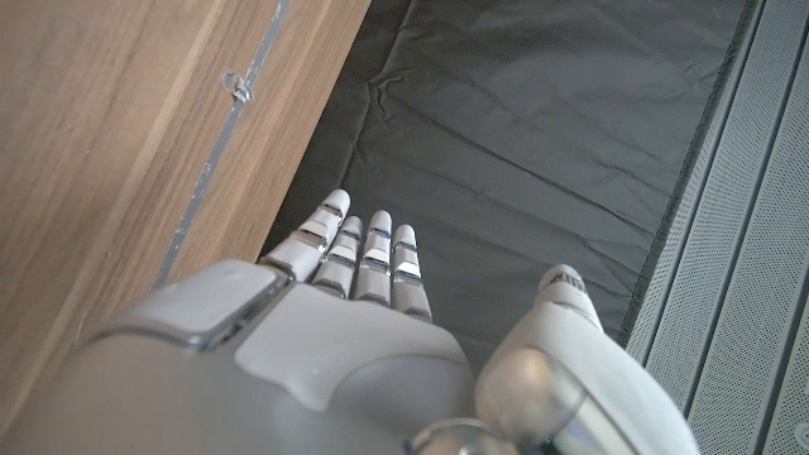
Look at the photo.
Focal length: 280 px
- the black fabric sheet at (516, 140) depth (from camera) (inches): 24.8
